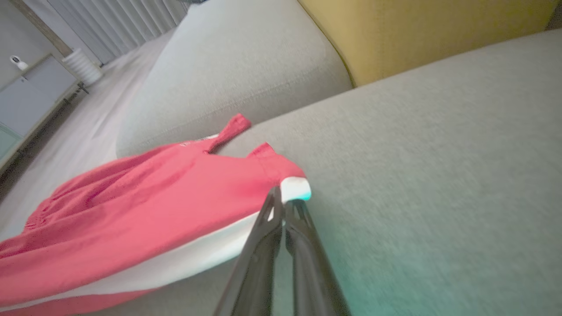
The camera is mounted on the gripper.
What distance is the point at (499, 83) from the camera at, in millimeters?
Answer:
It's about 196 millimeters away.
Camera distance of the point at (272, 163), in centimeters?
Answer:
Close to 18.3 centimeters.
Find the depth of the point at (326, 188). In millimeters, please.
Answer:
The point at (326, 188) sits about 181 millimeters away.
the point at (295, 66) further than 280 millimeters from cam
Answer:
Yes
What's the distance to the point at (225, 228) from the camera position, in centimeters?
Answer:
Maybe 15.4 centimeters.
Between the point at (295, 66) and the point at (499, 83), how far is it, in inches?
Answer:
It comes to 12.1 inches.
